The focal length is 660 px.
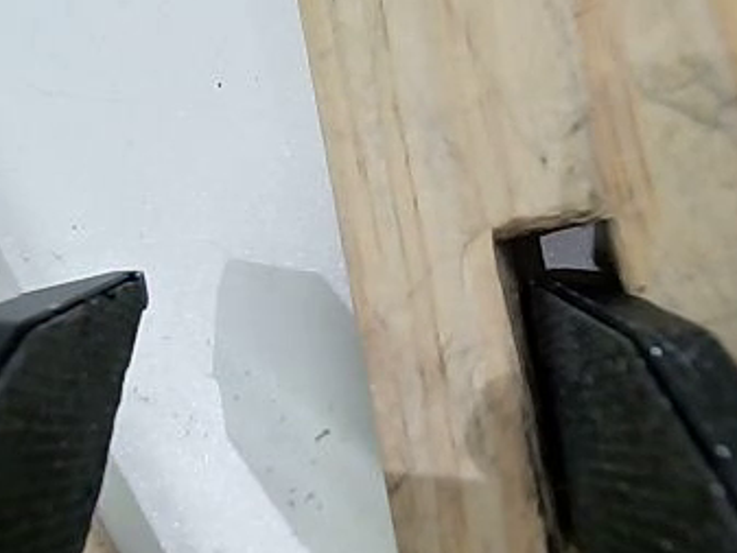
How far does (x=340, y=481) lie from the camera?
0.12 metres

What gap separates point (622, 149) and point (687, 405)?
4.0cm

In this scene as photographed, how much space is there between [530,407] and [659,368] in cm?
2.4

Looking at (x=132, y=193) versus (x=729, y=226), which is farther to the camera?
(x=132, y=193)

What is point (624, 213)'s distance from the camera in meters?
0.09

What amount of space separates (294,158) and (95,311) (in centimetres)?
5.1

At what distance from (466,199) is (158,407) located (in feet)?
0.23

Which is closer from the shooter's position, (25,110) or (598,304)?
(598,304)

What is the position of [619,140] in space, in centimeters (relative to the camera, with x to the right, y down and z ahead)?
(3.4, -1.8, 9.0)

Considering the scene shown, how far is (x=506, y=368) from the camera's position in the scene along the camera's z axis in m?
0.09

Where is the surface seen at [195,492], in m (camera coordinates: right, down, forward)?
(-0.031, 0.039, 0.119)

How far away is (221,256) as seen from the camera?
0.12m

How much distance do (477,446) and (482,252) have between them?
26mm

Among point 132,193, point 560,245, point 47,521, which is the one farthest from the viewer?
point 132,193

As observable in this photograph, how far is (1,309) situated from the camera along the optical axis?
0.08m

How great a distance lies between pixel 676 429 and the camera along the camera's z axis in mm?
62

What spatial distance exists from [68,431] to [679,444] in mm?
66

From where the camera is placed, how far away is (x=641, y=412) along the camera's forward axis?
2.71 inches

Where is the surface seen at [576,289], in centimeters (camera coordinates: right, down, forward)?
(2.7, 0.2, 8.8)

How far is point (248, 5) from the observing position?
12.5cm

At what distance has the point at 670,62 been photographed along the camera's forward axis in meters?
0.09

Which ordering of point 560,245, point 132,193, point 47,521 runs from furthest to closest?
point 132,193
point 560,245
point 47,521

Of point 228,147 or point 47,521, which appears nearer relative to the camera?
point 47,521
